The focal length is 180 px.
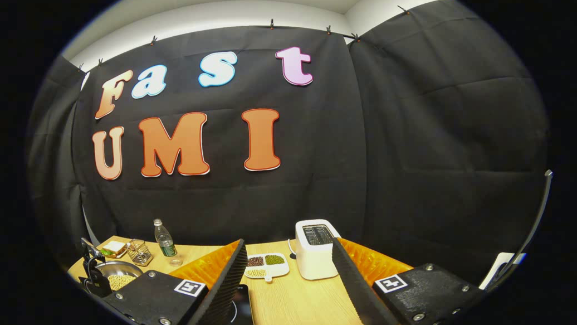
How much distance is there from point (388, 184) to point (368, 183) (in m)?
0.134

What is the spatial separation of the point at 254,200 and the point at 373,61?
1.092 metres

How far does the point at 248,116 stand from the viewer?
77.5 cm

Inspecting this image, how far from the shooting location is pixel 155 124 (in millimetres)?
651

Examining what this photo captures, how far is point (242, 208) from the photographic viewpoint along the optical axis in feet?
2.567

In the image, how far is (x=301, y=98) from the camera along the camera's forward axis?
0.843m

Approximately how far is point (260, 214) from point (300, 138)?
0.450 m

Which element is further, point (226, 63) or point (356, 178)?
point (356, 178)

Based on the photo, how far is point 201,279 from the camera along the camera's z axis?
7.6 cm

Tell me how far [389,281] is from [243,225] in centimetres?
81.6

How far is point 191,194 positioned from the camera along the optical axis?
723mm

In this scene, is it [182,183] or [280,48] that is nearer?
[182,183]

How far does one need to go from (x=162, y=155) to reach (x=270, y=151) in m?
0.521

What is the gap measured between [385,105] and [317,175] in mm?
552

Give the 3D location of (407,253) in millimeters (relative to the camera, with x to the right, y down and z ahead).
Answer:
(584, 498, 610)

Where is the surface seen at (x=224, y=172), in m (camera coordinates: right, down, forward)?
(-0.287, 0.051, 0.760)

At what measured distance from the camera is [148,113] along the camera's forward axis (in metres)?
0.640

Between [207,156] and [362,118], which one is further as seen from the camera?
[362,118]

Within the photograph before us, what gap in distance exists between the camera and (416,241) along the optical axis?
23.03 inches

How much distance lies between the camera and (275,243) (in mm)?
700

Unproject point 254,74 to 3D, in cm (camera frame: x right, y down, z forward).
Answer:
(-16.7, -49.3, 77.1)
